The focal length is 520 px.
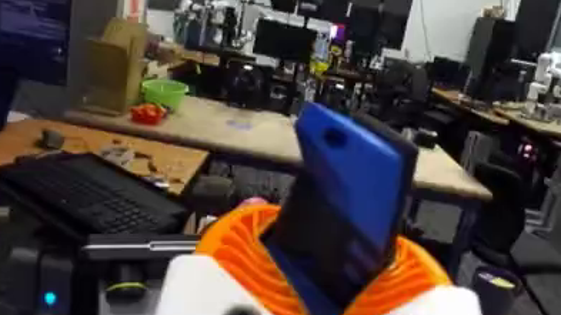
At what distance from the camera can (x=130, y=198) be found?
43.80 inches

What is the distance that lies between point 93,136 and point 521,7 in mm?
6177

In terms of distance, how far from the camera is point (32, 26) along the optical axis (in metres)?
1.815

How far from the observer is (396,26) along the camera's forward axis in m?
5.809

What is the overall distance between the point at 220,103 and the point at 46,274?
173.2 centimetres

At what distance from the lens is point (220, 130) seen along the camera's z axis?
2.462 metres

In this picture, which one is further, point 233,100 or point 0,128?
point 233,100

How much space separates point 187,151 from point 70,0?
0.633 meters

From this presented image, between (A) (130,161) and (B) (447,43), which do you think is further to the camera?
(B) (447,43)

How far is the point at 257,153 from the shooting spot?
7.413ft

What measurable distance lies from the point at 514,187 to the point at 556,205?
5.176ft

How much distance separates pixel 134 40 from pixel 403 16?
4183mm

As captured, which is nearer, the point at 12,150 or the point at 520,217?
the point at 12,150

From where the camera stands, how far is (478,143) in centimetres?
446.4

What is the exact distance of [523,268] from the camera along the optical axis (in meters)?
2.160

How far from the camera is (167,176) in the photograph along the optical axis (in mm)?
1636

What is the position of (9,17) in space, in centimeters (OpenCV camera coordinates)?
(-91.2, -47.1, 182.0)

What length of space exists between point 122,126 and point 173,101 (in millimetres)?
447

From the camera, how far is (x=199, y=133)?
2345 millimetres

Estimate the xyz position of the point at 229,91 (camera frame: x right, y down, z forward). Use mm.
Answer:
(-316, -406, 3272)

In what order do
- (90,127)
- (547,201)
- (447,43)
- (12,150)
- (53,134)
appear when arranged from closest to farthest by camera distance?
(12,150) < (53,134) < (90,127) < (547,201) < (447,43)

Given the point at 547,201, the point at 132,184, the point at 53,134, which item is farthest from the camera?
the point at 547,201

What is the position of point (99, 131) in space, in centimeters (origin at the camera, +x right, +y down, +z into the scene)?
(-67.1, -9.5, 197.7)
